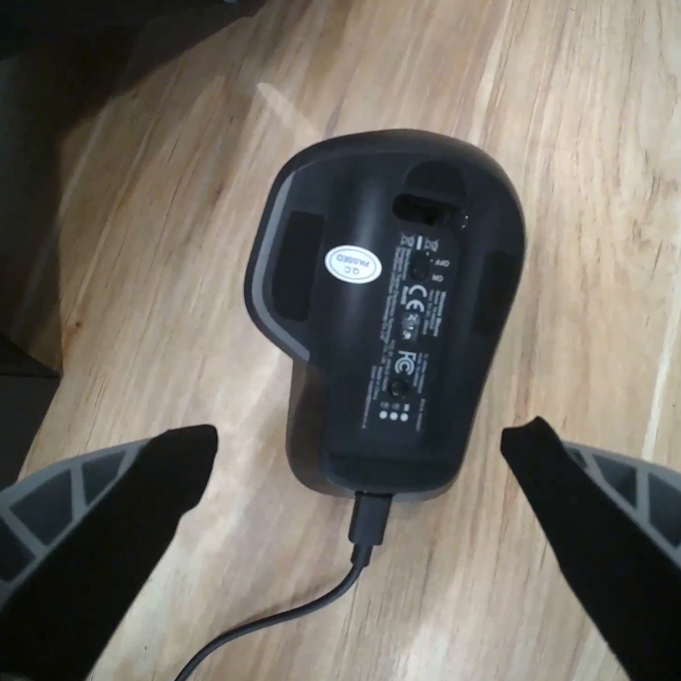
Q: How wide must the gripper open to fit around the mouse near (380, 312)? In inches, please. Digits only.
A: 3.1
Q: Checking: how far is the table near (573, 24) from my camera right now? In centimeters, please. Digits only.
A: 19.1
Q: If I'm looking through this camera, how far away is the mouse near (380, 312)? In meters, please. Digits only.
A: 0.128
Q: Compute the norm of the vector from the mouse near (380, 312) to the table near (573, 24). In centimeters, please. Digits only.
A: 17.6
